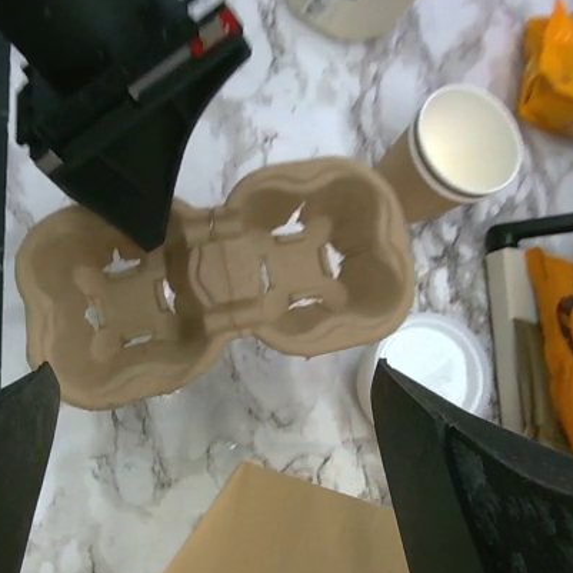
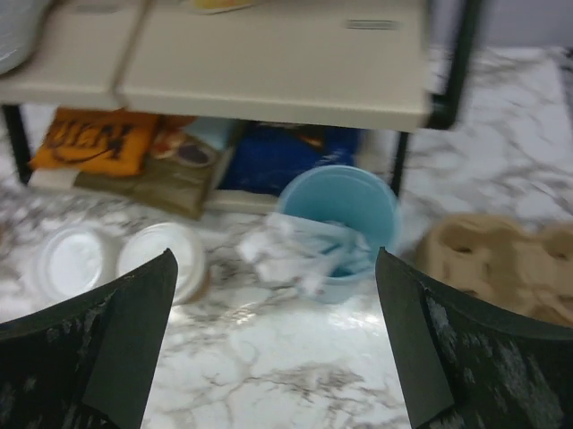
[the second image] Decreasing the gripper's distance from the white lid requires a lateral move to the left.
